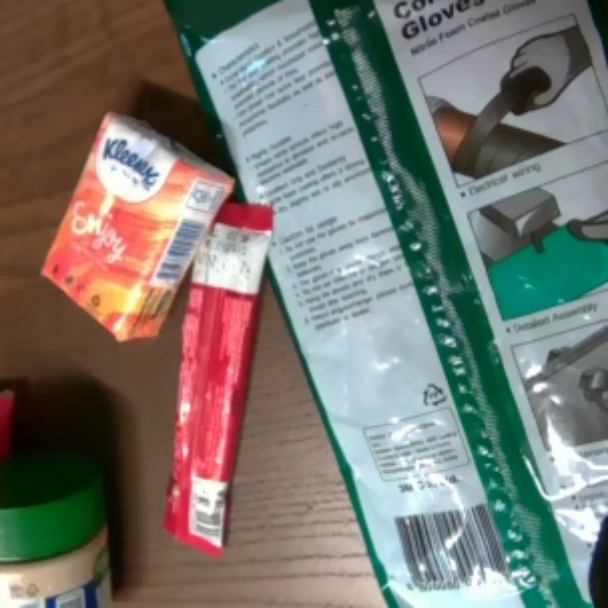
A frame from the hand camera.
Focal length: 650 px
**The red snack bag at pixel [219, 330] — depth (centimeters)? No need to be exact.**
The red snack bag at pixel [219, 330] is at a depth of 26 cm.

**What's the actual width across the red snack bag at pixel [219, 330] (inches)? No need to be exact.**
The red snack bag at pixel [219, 330] is roughly 1 in across.

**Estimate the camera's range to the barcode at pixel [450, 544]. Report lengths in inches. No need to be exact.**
The z-distance from the camera to the barcode at pixel [450, 544] is 10 in.

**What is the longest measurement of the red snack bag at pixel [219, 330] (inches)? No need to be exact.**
The overall length of the red snack bag at pixel [219, 330] works out to 6 in.

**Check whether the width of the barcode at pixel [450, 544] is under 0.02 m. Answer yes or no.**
No.

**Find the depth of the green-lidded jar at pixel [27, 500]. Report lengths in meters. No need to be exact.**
Looking through the camera, the green-lidded jar at pixel [27, 500] is about 0.27 m away.

